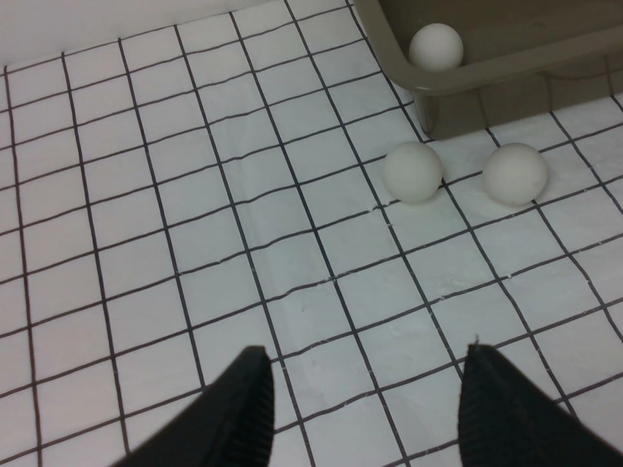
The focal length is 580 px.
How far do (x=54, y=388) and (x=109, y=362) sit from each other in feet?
0.110

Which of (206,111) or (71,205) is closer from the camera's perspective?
(71,205)

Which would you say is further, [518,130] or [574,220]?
[518,130]

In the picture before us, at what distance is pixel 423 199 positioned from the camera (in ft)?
1.288

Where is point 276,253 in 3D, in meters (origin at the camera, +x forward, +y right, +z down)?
(0.392, -0.023, 0.014)

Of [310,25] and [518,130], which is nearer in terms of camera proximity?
[518,130]

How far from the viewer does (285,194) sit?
16.38 inches

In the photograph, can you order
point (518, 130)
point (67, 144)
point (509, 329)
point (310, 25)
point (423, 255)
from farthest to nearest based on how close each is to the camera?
point (310, 25), point (67, 144), point (518, 130), point (423, 255), point (509, 329)

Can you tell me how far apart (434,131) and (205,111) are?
180mm

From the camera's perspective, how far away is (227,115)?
462 mm

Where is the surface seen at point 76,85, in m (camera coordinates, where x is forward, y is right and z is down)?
(0.497, -0.191, -0.120)

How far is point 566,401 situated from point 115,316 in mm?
277

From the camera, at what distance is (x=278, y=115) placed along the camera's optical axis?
455 mm

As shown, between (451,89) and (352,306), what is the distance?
144 millimetres

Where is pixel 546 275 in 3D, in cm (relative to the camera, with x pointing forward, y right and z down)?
(36.0, 14.8, 2.6)

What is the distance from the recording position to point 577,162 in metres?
0.401

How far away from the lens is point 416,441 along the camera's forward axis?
1.045ft

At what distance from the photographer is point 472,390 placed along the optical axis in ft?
0.340

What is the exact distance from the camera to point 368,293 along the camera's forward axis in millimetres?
368

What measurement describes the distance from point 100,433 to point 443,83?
0.281 metres

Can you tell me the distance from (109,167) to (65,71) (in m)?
0.119

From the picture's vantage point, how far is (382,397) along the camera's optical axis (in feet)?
1.094

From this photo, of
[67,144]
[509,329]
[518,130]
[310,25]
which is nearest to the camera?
[509,329]
